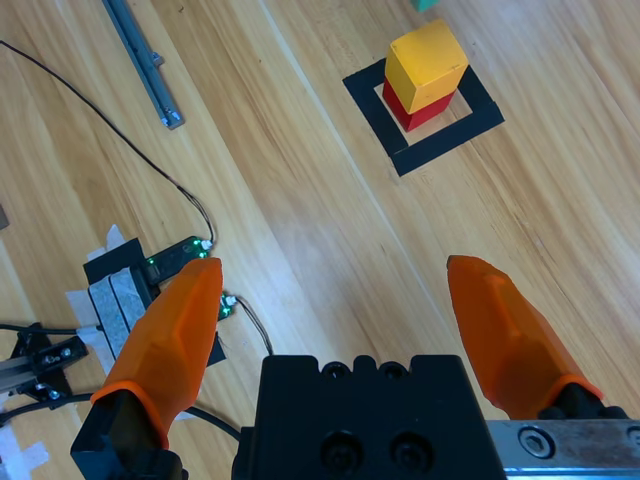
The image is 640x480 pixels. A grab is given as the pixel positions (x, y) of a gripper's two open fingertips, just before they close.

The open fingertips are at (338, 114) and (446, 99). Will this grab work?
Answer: No

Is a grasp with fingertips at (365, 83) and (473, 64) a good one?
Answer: Yes

